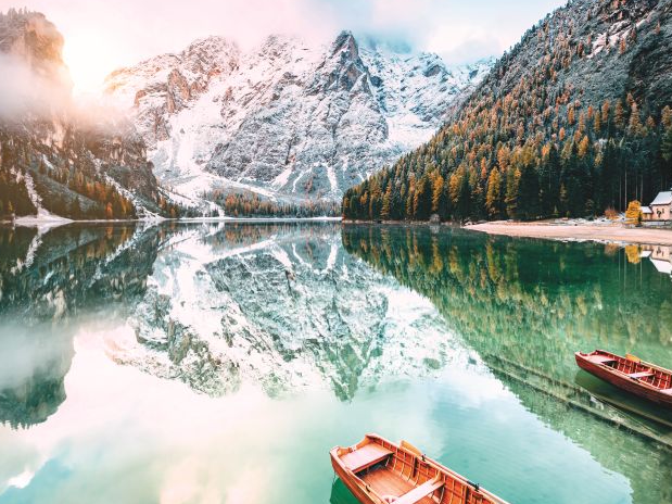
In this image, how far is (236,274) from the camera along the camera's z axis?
4701 centimetres

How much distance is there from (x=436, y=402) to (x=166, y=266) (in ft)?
142

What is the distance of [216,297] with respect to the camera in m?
35.0

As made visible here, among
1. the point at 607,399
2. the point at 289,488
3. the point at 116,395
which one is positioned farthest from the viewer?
the point at 116,395

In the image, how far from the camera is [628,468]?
10.6 metres

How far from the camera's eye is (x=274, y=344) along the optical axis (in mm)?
22897

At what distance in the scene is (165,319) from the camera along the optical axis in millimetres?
27694

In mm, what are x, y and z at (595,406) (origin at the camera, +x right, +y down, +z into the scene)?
(8773, 5203, 13850)

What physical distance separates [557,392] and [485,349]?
5.11 meters

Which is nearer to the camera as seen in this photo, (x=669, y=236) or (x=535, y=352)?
(x=535, y=352)

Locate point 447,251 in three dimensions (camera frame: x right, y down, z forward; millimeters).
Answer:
(15799, -107, 57581)

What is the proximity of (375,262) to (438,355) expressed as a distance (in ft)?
107

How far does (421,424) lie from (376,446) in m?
3.96

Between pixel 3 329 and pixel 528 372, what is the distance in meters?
27.8

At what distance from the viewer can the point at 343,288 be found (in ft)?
122

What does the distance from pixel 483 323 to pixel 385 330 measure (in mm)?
5714

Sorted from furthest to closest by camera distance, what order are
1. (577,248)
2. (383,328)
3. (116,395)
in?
1. (577,248)
2. (383,328)
3. (116,395)

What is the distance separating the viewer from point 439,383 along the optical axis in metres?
16.8

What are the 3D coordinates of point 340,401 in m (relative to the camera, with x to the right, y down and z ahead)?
(0.22, 5.56, 16.07)

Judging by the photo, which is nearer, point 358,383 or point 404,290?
point 358,383

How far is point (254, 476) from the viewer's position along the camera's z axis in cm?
1169

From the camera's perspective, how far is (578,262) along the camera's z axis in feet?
144
